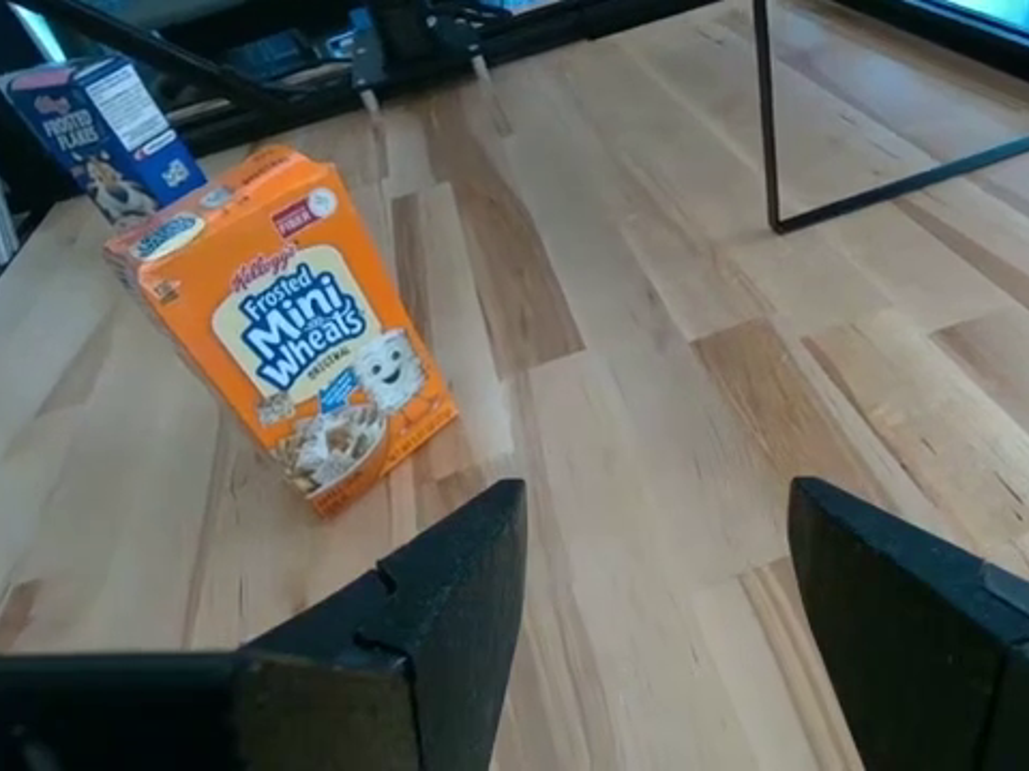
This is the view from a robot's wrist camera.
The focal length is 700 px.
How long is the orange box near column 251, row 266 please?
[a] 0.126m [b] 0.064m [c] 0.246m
[a]
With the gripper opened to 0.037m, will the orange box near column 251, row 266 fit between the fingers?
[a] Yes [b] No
[b]
